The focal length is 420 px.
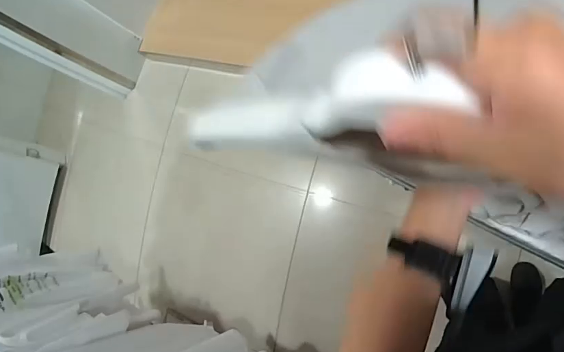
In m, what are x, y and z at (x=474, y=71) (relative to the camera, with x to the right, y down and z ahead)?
(0.067, -0.038, 0.135)

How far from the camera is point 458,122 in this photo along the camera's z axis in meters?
0.147

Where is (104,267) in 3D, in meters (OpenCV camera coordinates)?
(-0.747, 0.344, 1.566)

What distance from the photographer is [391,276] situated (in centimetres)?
38.5

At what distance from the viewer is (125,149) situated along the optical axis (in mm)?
2207

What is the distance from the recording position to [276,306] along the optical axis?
64.51 inches

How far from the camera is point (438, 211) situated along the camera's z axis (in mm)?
388

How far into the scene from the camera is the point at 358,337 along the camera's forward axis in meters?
0.371

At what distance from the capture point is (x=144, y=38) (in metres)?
2.090

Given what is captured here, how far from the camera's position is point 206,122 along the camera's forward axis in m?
1.995

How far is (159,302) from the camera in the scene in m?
1.951
